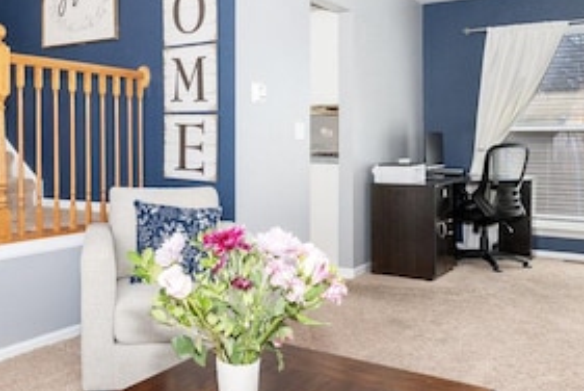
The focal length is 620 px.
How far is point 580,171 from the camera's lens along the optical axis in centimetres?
614

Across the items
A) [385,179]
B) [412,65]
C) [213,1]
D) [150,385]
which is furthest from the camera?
[412,65]

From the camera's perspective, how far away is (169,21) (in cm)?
364

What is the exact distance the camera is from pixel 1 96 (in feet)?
9.16

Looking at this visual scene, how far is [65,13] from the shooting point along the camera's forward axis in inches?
160

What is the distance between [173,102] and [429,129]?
11.5 ft

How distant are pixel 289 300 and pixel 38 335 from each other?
2.25m

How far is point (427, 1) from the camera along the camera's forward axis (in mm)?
6366

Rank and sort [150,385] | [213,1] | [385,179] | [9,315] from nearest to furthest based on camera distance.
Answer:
[150,385] < [9,315] < [213,1] < [385,179]

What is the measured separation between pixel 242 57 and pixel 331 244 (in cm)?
214

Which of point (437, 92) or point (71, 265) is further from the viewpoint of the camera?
point (437, 92)

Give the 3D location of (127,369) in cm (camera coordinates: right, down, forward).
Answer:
(-68, 70, 251)

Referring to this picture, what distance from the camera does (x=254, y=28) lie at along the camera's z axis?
364cm

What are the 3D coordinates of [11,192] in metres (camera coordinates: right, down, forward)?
(-2.02, -0.01, 4.19)

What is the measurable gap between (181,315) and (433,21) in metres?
5.70

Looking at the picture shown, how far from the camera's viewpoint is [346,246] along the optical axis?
5182 millimetres

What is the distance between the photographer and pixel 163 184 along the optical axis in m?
3.81

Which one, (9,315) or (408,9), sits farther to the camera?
(408,9)

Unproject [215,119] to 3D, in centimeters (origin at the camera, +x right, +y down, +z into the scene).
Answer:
(-46, -44, 355)

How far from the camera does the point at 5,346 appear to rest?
2.96 m

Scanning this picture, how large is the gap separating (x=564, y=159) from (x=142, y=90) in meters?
4.14

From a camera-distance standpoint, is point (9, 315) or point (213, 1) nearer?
point (9, 315)

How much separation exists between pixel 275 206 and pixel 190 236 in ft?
3.91
